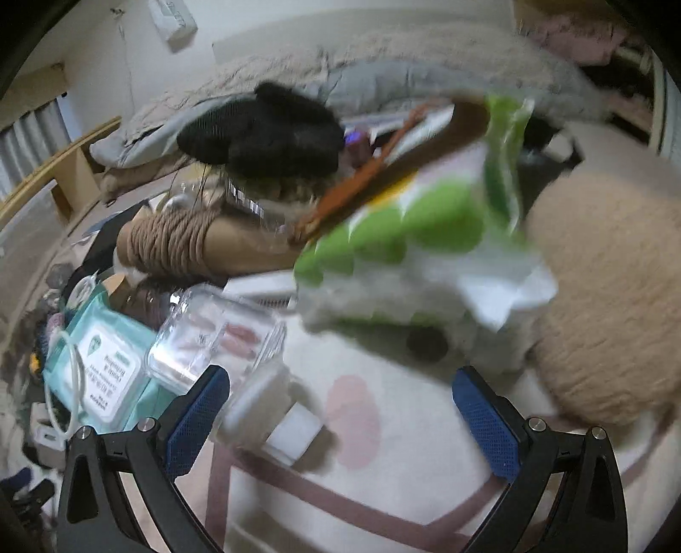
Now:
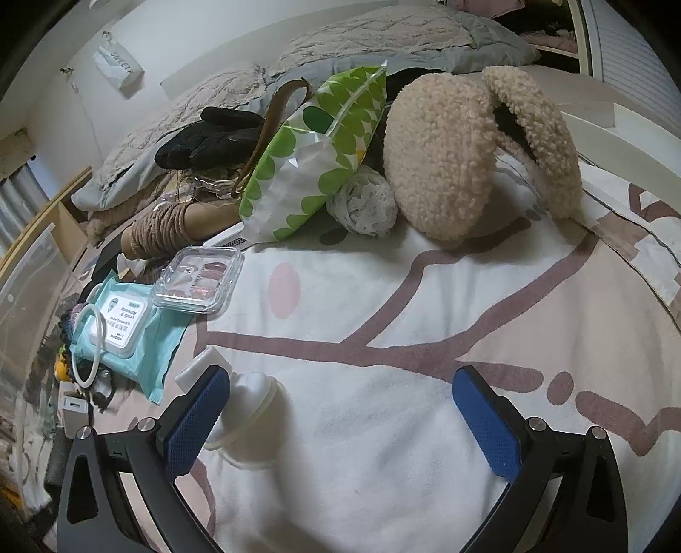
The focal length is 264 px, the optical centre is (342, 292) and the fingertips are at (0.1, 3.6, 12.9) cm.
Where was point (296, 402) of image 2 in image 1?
out of view
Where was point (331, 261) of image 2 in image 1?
[425, 396]
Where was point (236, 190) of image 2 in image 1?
[297, 235]
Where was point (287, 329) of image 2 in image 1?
[355, 488]
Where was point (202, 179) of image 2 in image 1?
[240, 190]
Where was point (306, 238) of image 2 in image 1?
[386, 333]
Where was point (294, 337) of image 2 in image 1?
[364, 502]
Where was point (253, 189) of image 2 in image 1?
[335, 259]
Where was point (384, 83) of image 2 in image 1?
[522, 130]
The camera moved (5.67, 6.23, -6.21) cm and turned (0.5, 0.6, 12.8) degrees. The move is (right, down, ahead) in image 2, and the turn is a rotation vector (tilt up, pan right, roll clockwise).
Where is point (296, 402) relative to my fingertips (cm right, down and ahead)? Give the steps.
In image 1: out of view, so can't triangulate
Estimated depth ≈ 12.1 cm
Right of the camera ≈ -2.3 cm
Down from the camera ≈ 5.4 cm
From the fingertips = (right, down, depth) − fingertips = (-2.3, 5.4, 12.1) − (0.1, 3.6, 12.9) = (-2.4, 1.8, -0.8) cm
Would closing now pinch that exact spot? maybe
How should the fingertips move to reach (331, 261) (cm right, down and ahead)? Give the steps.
In image 1: (425, 396)
Lens distortion: small
Corrected for the turn = (425, 396) rotated by (-0.5, -0.6, -12.8) degrees = (443, 378)
Parallax in y = 378 − 261 = 117 px
Pixels from centre = 378 − 292 = 86 px
Depth = (focal length × move down − pixels from centre × move ahead) ÷ parallax = (264 × 6.23 − 86 × (-6.21)) ÷ 117 = (1644.72 − (-534.06)) ÷ 117 = 2178.78 ÷ 117 = 18.6 cm
Right of the camera = (x − centre x) × depth ÷ focal length = (331 − 342) × 18.6 ÷ 264 = -0.8 cm
Down from the camera = (y − centre y) × depth ÷ focal length = (261 − 292) × 18.6 ÷ 264 = -2.2 cm
From the fingertips = (right, down, depth) − fingertips = (-0.8, -2.2, 18.6) − (0.1, 3.6, 12.9) = (-0.9, -5.8, 5.7) cm
Would closing now pinch that exact spot? no
